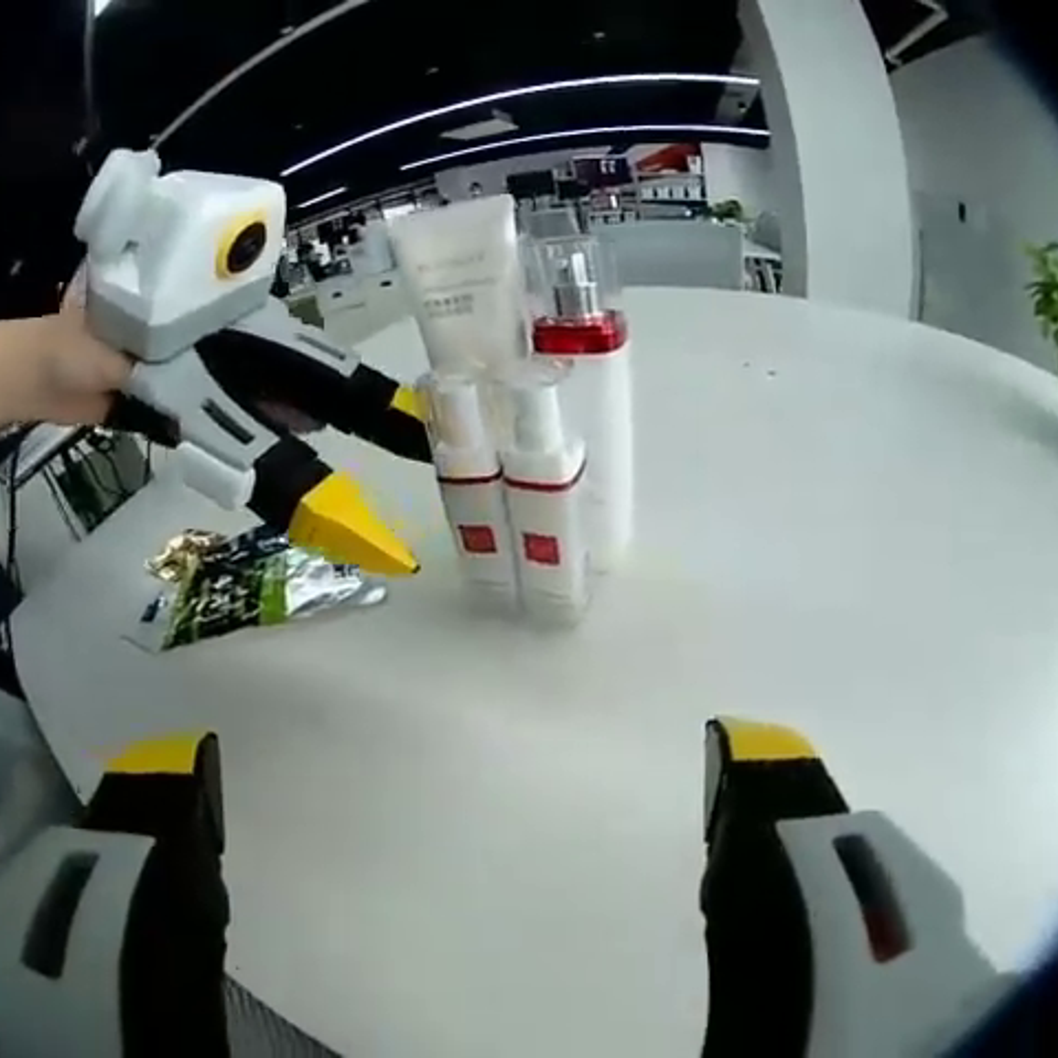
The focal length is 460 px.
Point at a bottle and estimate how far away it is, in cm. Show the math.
Position in the image: (541, 457)
Edge pixels: (506, 493), (581, 492)
Span in the image = √((581 − 506)² + (493 − 492)²) = 75 px
Real span ≈ 2.8 cm
Distance from the camera = focal length × real span ÷ span in the image = 460 × 2.8 ÷ 75 = 17.2 cm
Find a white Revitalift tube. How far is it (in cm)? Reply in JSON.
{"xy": [461, 450], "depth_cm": 17.6}
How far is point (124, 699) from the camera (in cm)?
22.2
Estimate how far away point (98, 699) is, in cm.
22.3
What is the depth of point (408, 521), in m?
0.311
